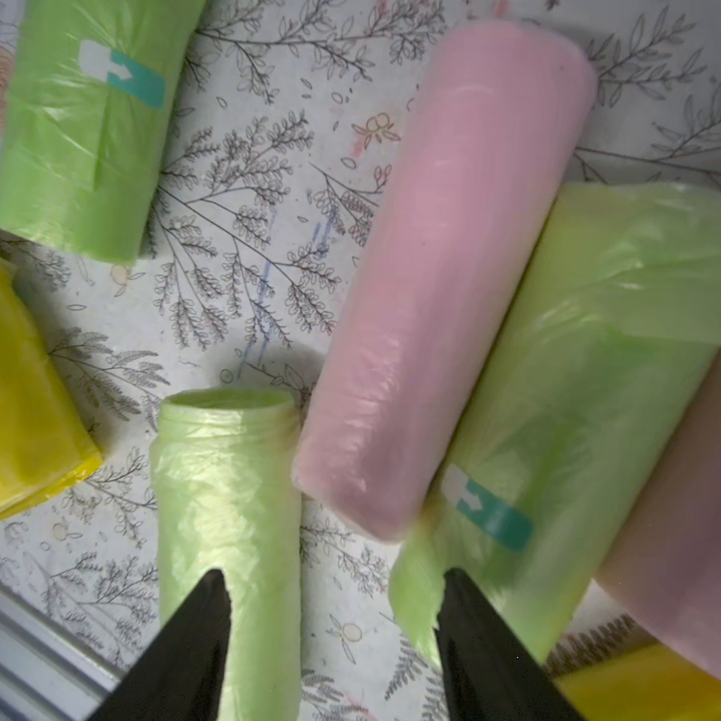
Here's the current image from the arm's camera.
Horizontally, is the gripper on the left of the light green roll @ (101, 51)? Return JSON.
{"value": false}
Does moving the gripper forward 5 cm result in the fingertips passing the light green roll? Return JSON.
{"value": false}
